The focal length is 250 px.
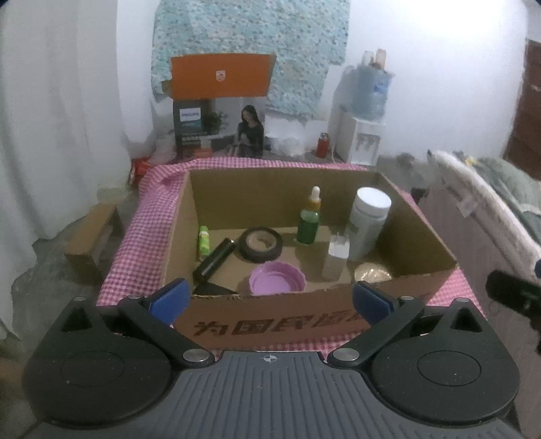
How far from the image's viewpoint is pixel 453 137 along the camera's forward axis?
1806mm

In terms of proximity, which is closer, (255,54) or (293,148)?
(255,54)

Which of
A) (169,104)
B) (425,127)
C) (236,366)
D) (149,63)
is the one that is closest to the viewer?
(236,366)

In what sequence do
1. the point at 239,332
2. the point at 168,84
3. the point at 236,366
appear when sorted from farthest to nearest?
1. the point at 168,84
2. the point at 239,332
3. the point at 236,366

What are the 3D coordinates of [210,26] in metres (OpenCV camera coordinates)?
(-0.402, -1.255, 1.229)

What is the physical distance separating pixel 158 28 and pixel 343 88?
1.357 meters

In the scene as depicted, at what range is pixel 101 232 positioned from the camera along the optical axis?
2.440ft

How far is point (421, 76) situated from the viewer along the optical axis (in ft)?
4.888

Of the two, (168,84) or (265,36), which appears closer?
(168,84)

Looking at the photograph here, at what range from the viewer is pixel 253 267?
1.109 feet

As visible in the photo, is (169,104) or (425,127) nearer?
(169,104)

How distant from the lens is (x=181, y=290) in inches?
4.69

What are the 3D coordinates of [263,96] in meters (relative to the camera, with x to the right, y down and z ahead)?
(-0.043, -0.555, 1.025)

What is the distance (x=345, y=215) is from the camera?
41.7cm

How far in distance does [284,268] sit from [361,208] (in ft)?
0.410

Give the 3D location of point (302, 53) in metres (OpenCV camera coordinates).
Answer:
(0.193, -1.122, 1.408)

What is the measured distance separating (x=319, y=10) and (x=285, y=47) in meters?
0.369

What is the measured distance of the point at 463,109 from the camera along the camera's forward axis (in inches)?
64.37

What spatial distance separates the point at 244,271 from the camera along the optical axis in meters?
0.332

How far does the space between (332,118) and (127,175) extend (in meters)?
1.425

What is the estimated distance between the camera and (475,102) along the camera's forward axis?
62.32 inches

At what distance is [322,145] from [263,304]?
65.79 inches

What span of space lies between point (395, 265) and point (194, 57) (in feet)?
3.296
